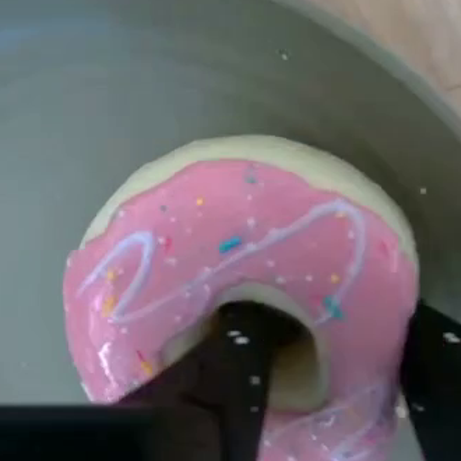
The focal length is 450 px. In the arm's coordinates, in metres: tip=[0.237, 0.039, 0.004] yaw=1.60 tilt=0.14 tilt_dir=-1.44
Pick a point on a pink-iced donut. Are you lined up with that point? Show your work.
Pink-iced donut: pixel (245, 261)
Spot straight below the gripper: (331, 311)
Error right in the picture ≈ -0.015 m
Error up in the picture ≈ 0.021 m
Picture right, in the arm's axes = (cos(yaw), sin(yaw)) = (cos(1.60), sin(1.60)) = (-0.029, 1.000)
Picture up, in the arm's axes = (-sin(yaw), cos(yaw)) = (-1.000, -0.029)
Move = error right · picture right + error up · picture up = -0.015 · (-0.029, 1.000) + 0.021 · (-1.000, -0.029) = (-0.021, -0.016) m
Target = tip + move = (0.237, 0.039) + (-0.021, -0.016) = (0.216, 0.023) m
Distance to move = √((-0.021)² + (-0.016)²) = 0.026 m
Lined up (within 0.02 m)? 0.026 ≥ 0.02, so no
